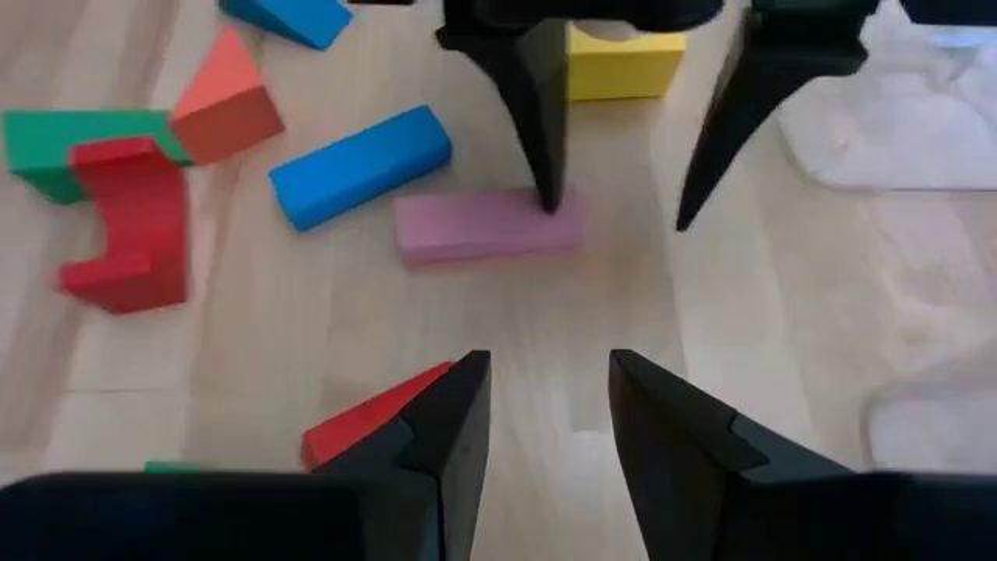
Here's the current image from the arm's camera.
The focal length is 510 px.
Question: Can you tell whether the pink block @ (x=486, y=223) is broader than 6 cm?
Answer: No

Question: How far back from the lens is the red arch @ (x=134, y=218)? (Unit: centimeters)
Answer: 20 cm

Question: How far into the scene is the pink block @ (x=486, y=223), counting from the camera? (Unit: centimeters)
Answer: 21 cm

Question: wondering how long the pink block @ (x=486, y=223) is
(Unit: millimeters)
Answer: 76 mm

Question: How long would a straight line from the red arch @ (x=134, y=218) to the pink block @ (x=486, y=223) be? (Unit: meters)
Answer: 0.14 m

